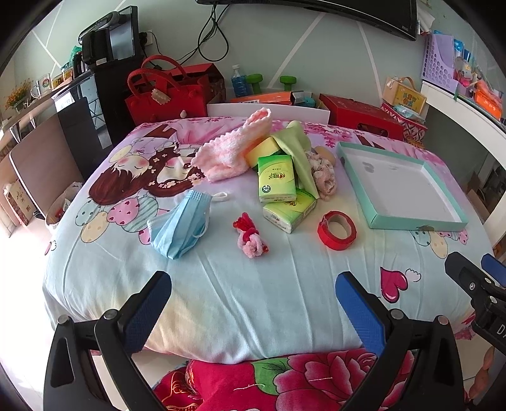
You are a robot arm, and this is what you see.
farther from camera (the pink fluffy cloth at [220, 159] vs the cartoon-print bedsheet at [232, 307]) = pink fluffy cloth
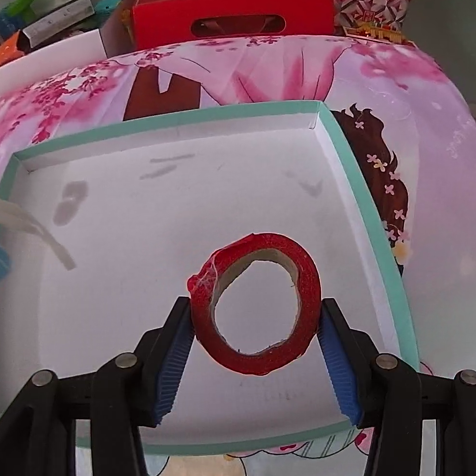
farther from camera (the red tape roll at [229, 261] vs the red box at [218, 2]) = red box
